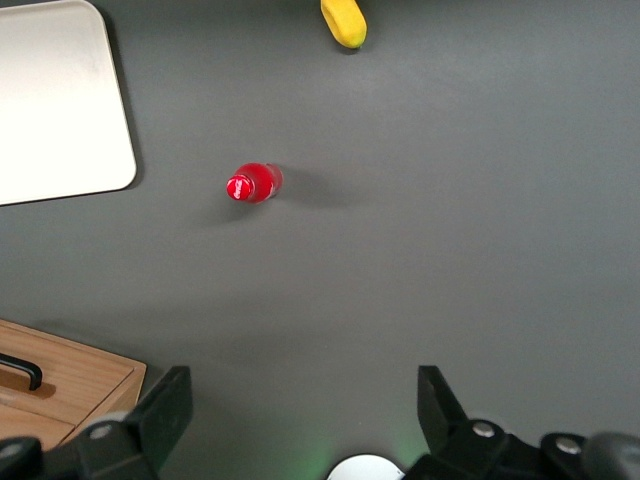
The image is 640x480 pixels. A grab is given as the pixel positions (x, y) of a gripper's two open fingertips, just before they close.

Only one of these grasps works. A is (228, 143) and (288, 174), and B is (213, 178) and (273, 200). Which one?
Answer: B

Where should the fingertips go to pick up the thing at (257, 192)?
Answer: [[233, 216], [259, 157]]

